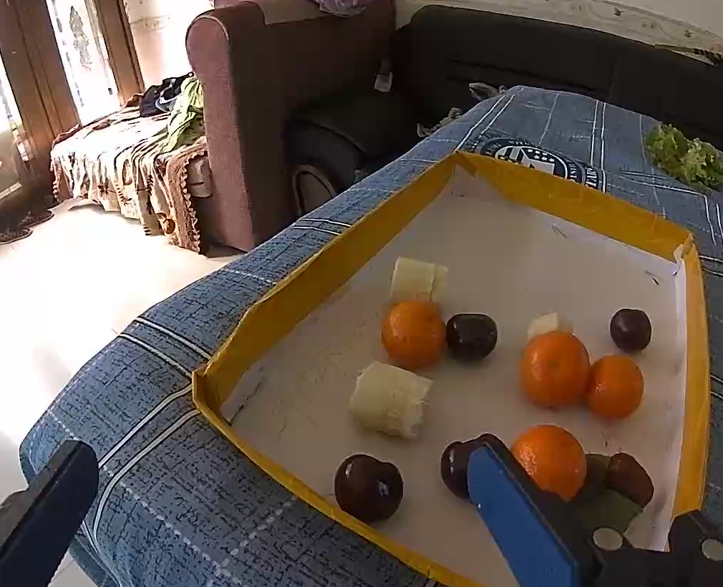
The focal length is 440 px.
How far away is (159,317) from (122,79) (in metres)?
3.236

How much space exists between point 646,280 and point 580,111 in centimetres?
43.1

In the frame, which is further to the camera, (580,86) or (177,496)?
(580,86)

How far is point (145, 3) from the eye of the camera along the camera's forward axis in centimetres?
229.5

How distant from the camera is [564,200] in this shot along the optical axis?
343 millimetres

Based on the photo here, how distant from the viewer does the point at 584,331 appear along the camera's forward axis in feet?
0.845

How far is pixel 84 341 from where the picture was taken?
1315mm

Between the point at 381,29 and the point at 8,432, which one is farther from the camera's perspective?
the point at 381,29

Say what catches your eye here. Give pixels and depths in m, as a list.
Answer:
- yellow-rimmed tray (322, 270): 0.255 m
- red date (629, 478): 0.161 m

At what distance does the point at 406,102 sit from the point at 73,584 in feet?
5.911

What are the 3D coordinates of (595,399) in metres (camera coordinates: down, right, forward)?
(0.051, 0.122, 0.198)

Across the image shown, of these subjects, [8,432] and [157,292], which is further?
[157,292]

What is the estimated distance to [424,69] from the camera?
1.536 m

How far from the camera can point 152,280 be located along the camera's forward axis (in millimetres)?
1567

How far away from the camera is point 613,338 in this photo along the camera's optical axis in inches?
9.58

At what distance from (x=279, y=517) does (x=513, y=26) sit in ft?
5.605

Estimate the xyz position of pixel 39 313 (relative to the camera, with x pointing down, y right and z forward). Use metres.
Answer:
(0.068, -1.300, 1.442)

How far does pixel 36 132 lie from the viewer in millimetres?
2161
